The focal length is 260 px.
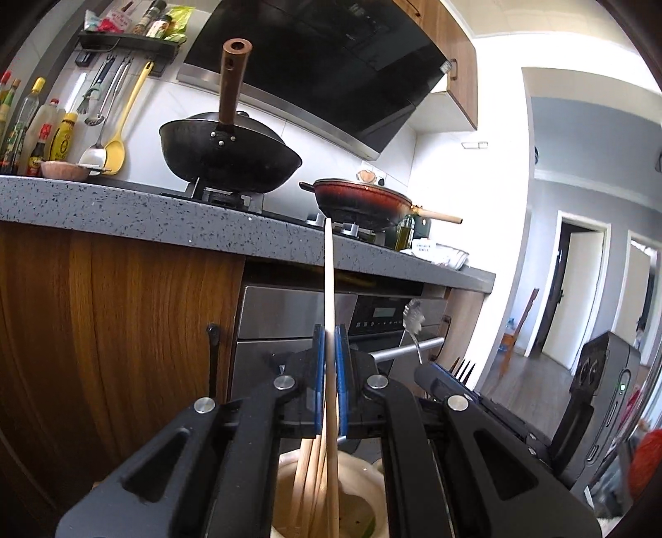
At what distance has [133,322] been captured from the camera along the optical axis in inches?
8.69

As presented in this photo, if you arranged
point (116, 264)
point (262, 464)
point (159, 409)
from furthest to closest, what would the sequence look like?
point (159, 409) → point (116, 264) → point (262, 464)

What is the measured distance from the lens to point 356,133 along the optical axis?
940mm

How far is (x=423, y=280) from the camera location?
51.0 cm

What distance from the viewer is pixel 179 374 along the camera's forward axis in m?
0.27

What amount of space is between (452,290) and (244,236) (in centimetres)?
64.4

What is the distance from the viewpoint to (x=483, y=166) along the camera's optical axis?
0.99 metres

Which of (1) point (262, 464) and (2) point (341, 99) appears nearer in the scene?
(1) point (262, 464)

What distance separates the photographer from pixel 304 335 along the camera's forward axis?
0.38 metres

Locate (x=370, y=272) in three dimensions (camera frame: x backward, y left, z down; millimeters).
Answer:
(-396, -67, 1)

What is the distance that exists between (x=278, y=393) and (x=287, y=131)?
3.175 feet

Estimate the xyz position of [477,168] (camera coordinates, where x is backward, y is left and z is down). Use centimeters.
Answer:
(-101.2, -72.9, -50.3)

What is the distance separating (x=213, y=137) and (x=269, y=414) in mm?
459

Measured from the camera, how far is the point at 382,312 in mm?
495

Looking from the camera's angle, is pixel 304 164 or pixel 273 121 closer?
pixel 273 121

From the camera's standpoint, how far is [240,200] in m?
0.55

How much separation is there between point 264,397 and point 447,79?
1267mm

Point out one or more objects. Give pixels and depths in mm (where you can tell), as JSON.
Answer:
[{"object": "red pan", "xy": [364, 203], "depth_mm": 688}, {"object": "white ceramic holder", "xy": [364, 493]}, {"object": "wooden chopstick", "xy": [329, 282], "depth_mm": 150}, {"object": "grey countertop", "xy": [124, 211], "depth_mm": 174}, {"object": "black wok", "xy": [230, 157], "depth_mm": 421}]
